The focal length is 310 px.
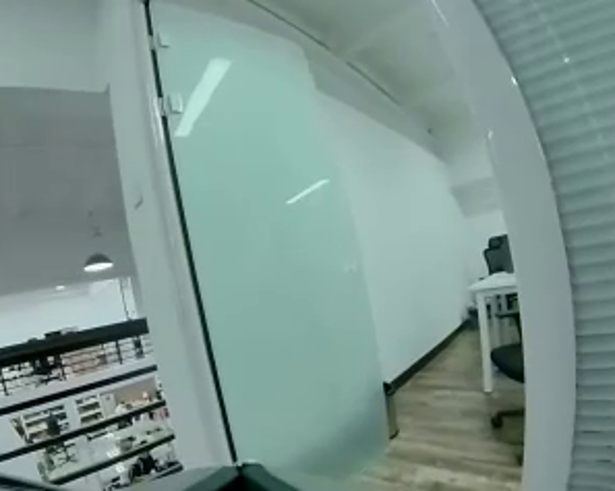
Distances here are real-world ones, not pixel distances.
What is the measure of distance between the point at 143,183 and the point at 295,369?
3.104ft

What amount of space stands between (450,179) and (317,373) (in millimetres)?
4540

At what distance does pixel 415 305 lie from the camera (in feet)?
9.917

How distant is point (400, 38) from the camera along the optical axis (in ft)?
11.247

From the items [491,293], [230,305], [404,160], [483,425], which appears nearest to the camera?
[230,305]

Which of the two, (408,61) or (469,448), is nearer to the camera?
(469,448)

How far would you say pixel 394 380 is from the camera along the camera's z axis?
96.75 inches

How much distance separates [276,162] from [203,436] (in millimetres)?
1169

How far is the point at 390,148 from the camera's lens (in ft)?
11.694

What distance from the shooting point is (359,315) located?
1548 millimetres

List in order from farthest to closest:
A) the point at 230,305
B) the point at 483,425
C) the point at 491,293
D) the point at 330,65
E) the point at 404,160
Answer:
the point at 404,160, the point at 330,65, the point at 491,293, the point at 483,425, the point at 230,305

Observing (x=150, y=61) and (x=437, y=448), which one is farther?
(x=437, y=448)

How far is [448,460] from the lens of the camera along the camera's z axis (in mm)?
1308

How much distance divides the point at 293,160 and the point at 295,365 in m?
0.921

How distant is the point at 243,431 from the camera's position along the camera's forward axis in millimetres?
962

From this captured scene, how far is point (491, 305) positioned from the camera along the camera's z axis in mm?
2390

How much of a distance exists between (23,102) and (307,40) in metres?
2.746

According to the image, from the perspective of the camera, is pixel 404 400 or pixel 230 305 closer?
pixel 230 305

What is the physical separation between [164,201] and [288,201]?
1.787 ft

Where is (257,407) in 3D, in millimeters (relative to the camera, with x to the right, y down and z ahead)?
(-168, 586, 1029)

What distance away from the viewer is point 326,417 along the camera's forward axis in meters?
1.241

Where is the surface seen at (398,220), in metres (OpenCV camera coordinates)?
(0.902, -0.257, 3.185)

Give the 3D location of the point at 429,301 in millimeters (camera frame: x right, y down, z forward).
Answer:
(1301, 552, 3266)
